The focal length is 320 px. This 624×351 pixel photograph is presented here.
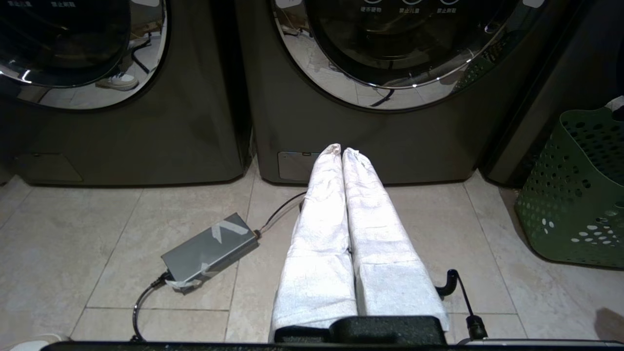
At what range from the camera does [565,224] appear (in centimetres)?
71.3

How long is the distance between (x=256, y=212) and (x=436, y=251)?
0.501 metres

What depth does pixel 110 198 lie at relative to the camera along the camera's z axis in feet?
3.080

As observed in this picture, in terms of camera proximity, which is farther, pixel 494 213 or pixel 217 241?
pixel 494 213

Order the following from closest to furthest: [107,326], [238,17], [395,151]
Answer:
[238,17] < [107,326] < [395,151]

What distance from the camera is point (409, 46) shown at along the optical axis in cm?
66.9

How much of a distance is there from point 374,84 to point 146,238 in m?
0.705

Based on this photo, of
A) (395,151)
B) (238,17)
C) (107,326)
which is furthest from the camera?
(395,151)

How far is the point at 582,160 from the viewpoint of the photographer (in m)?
0.645

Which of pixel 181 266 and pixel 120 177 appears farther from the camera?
pixel 120 177

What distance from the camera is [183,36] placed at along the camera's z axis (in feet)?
2.123

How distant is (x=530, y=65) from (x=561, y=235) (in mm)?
402

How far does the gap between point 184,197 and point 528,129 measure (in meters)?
0.975

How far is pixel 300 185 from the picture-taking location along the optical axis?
97.3 cm

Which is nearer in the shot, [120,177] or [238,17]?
[238,17]

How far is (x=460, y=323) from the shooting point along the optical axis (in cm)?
71.3

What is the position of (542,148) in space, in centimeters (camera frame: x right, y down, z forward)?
(62.5, -7.2, 85.9)

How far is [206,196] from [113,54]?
435mm

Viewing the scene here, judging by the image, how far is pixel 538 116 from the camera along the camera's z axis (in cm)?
80.5

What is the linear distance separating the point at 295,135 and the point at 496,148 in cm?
60.2

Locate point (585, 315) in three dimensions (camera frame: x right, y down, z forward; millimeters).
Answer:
(627, 323, 725)

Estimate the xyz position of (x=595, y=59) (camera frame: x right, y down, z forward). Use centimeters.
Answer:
(60.7, -24.7, 68.1)

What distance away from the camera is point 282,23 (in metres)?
0.617
